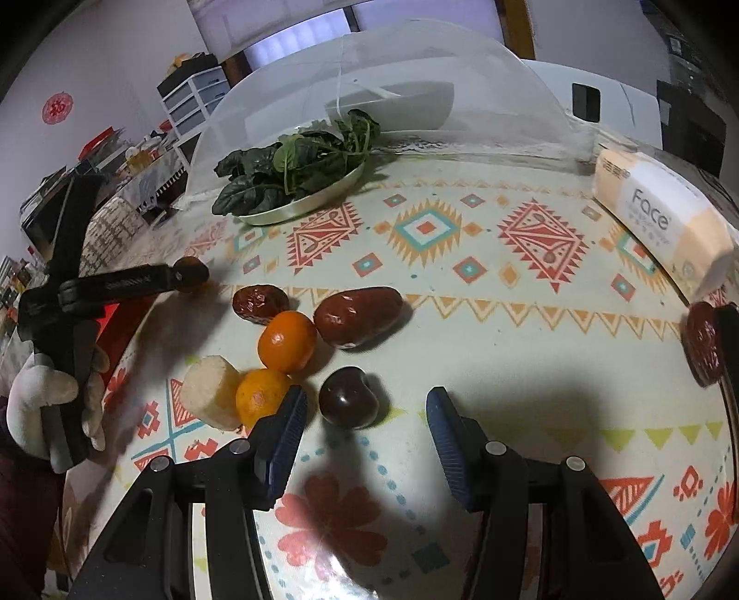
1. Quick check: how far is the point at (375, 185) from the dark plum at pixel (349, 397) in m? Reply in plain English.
The distance is about 0.234 m.
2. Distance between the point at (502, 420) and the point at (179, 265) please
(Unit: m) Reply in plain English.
~0.269 m
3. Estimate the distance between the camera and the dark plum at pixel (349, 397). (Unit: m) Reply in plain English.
0.116 m from the camera.
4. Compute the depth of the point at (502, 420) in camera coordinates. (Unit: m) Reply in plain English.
Roughly 0.112 m.
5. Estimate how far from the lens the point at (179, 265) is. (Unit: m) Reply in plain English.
0.215 m from the camera.
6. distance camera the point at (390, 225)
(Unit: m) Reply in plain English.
About 0.221 m from the camera.
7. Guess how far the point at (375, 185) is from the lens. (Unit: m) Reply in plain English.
Depth: 0.274 m.
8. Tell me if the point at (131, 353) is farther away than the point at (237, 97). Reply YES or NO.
NO
